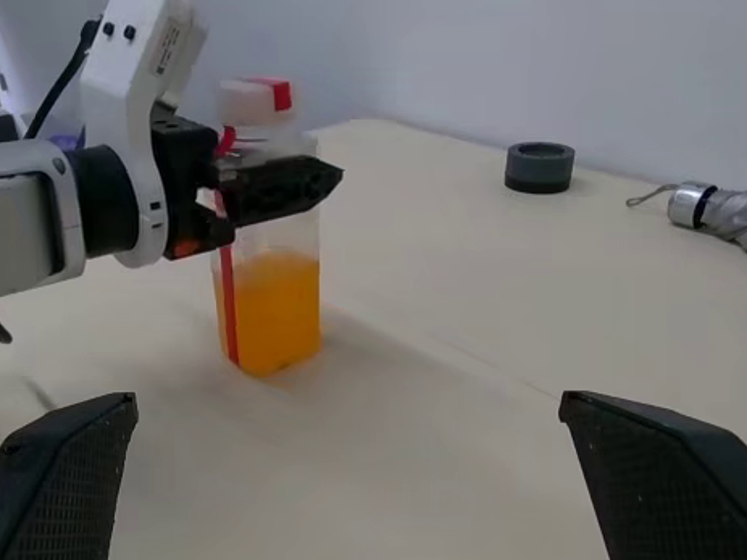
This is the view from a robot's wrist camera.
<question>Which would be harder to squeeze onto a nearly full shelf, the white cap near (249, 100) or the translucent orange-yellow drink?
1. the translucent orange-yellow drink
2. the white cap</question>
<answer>1</answer>
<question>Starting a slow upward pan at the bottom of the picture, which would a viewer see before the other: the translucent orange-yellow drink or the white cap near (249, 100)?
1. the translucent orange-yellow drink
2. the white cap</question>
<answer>1</answer>
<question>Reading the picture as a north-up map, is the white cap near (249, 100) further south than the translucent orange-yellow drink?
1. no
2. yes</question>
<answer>1</answer>
